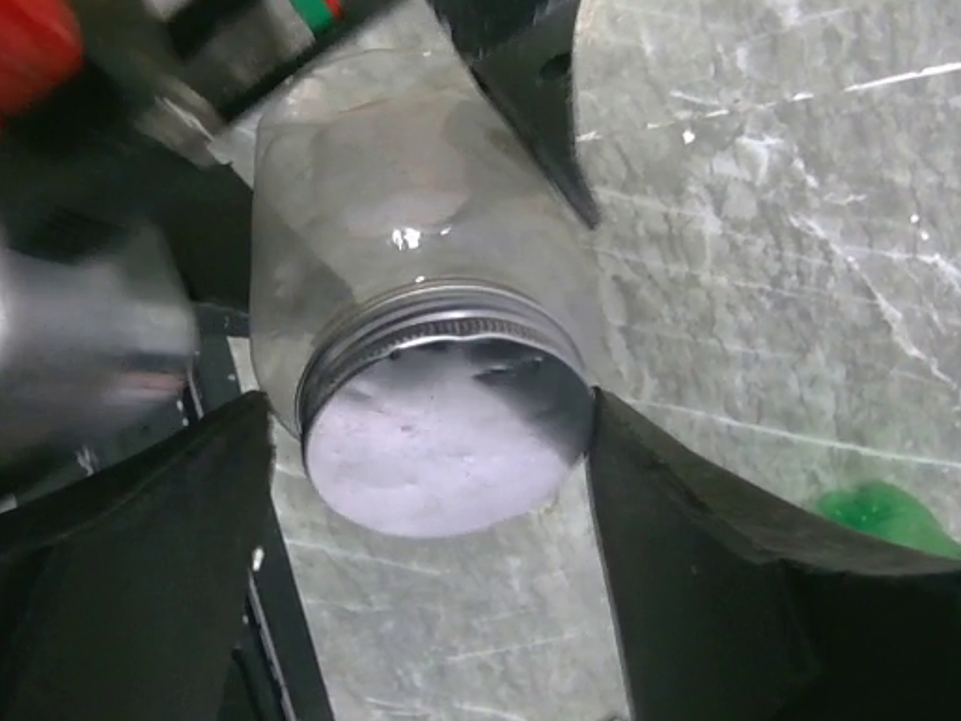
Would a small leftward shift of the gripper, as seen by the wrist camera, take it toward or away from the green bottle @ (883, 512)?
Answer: away from
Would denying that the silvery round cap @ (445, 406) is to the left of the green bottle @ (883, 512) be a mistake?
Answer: yes
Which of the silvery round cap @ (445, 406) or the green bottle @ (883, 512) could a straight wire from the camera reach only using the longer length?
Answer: the green bottle
